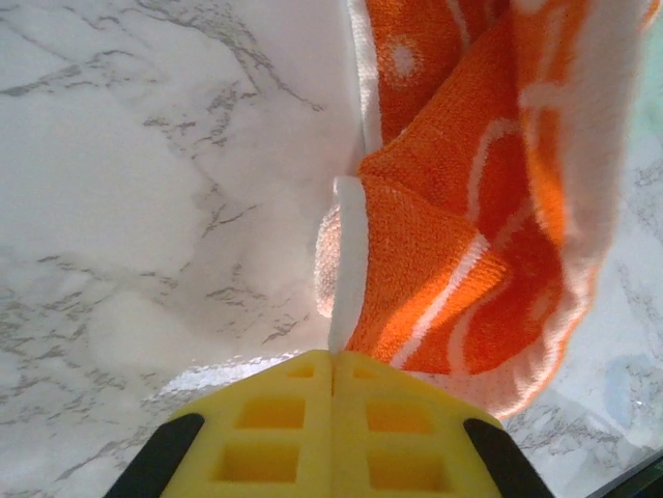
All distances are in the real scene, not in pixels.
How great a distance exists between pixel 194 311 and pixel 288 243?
34 mm

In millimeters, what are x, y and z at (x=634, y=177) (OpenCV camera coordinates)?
(191, -44, 252)

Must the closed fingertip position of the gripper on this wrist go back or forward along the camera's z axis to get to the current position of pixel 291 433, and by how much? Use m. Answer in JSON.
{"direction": "back", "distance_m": 0.034}

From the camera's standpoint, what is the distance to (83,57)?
0.305ft

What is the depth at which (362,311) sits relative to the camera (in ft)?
0.346

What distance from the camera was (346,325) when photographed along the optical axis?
0.102 metres

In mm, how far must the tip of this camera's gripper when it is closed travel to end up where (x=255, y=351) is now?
38

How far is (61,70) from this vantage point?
9.1cm

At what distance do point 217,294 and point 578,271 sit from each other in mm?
117

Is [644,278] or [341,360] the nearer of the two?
[341,360]

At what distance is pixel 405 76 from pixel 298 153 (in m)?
0.047

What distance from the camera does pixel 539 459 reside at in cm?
22.8

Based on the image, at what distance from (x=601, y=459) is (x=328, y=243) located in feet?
0.914

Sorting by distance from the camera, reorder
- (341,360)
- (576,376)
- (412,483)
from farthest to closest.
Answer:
(576,376) > (341,360) > (412,483)

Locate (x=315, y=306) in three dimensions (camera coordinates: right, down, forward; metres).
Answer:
(-0.005, 0.020, 0.135)

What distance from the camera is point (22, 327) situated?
92mm

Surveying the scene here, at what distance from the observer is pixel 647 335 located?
0.294 m

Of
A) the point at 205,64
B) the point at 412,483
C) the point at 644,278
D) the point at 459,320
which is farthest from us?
the point at 644,278

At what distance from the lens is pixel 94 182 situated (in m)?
0.097

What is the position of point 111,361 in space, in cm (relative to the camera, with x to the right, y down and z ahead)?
(-5.6, 2.9, 10.3)

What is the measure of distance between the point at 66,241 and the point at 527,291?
13.9 centimetres

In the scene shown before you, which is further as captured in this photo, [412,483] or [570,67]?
[570,67]

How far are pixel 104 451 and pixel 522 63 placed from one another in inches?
7.01

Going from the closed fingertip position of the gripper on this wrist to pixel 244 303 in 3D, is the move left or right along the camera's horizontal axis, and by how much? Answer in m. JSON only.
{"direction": "left", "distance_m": 0.026}

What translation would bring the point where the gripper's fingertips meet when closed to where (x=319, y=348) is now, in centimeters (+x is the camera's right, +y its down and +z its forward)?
(-0.5, 0.4, 4.3)

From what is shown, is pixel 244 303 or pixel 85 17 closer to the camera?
pixel 85 17

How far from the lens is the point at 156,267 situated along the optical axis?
107mm
